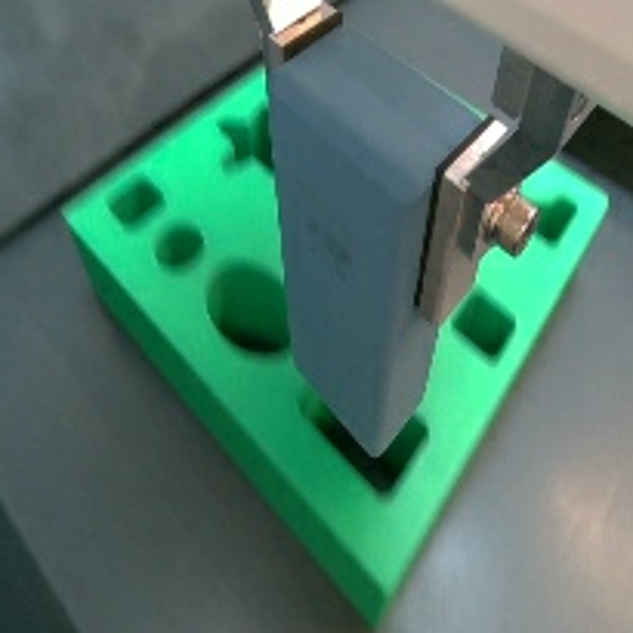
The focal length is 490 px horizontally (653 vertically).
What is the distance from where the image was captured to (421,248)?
0.119 m

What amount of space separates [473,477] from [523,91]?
19.4 centimetres

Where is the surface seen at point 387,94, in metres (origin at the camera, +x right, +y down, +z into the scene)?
(0.018, -0.041, 0.119)

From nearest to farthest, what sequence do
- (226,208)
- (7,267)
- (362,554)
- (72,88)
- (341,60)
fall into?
1. (341,60)
2. (362,554)
3. (226,208)
4. (7,267)
5. (72,88)

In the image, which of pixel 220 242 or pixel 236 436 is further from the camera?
pixel 220 242

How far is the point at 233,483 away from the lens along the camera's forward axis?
255mm

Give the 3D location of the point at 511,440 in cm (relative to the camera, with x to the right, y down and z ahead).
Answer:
(10.9, 5.2, 26.6)

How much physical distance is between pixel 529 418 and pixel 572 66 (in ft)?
0.774

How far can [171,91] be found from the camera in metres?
0.400

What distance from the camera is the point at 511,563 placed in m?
0.234

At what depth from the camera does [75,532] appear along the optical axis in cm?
24.3

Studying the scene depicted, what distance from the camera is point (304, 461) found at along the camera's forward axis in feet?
0.680

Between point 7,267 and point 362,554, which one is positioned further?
point 7,267

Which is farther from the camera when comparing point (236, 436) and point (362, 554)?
point (236, 436)

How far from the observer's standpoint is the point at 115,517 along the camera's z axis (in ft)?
0.810

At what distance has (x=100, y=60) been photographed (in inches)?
14.30

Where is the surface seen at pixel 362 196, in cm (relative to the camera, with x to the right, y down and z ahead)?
(1.1, -2.1, 11.4)

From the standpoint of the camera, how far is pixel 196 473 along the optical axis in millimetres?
258

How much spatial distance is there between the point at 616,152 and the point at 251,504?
0.337 m

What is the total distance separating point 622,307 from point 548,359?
0.068m

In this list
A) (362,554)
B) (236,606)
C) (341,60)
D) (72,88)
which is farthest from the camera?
(72,88)

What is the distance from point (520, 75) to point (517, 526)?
0.199 metres

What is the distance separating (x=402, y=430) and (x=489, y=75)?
1.035 feet
